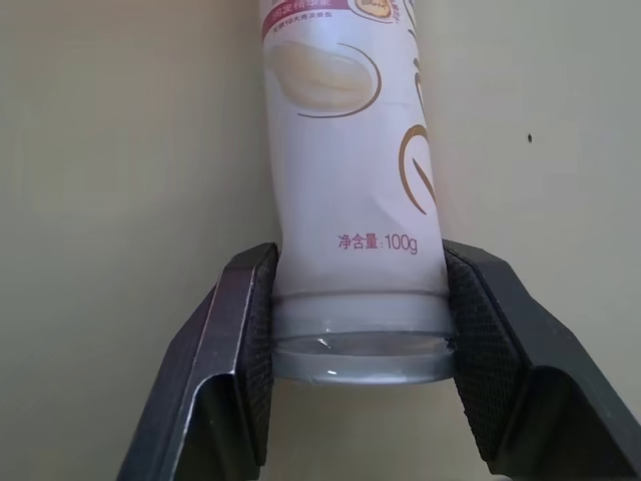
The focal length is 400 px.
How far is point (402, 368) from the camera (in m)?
0.07
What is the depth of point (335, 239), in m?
0.08
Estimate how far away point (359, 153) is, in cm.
8.6
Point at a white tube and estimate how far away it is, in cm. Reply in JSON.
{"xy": [362, 288], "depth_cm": 7.9}
